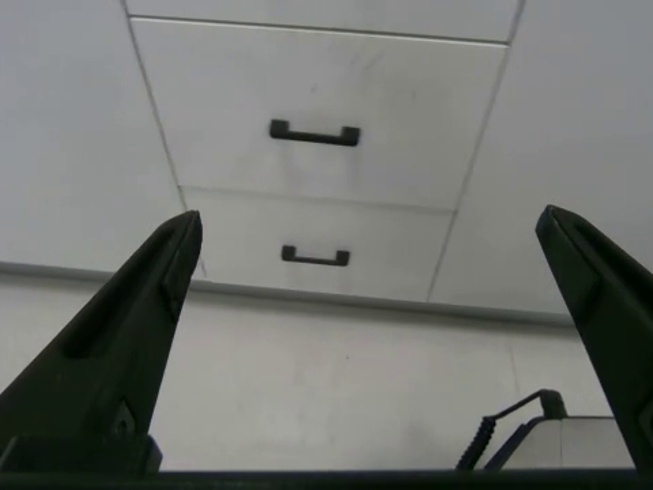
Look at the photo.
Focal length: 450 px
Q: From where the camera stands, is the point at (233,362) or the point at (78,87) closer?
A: The point at (78,87)
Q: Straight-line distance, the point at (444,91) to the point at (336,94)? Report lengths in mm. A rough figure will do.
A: ~115 millimetres
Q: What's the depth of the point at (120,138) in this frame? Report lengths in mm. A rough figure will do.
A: ~574 millimetres
